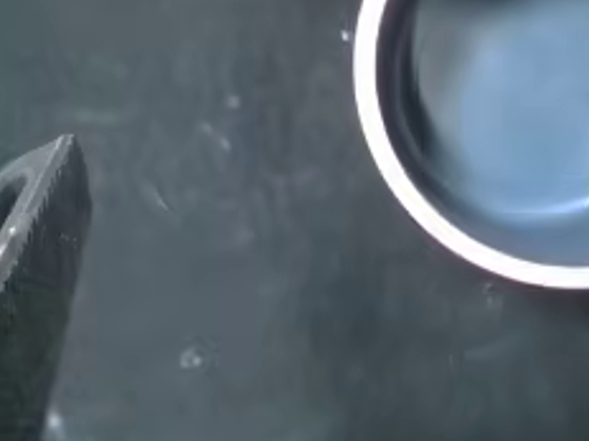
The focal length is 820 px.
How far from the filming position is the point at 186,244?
22.3cm

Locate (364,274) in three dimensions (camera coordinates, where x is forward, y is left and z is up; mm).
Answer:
(218, -19, -14)

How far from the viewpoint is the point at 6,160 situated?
0.741 ft

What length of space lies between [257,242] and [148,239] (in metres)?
0.030

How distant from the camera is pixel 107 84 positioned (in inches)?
8.71

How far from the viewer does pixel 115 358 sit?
0.228 metres

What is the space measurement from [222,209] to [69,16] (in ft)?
0.218

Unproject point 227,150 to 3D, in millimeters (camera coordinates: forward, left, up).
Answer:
(219, 18, 19)

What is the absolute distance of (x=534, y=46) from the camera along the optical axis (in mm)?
207

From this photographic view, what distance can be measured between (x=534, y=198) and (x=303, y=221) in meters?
0.061

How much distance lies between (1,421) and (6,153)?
0.482 ft

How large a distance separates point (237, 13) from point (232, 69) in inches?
0.58

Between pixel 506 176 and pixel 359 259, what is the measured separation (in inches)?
1.74

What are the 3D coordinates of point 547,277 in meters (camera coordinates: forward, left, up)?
(0.161, -0.050, -0.011)

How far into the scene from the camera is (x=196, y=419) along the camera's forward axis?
0.745 ft

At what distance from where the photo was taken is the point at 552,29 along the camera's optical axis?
20.6cm

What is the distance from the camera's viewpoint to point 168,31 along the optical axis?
0.715ft

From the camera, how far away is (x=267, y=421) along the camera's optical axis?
0.737ft
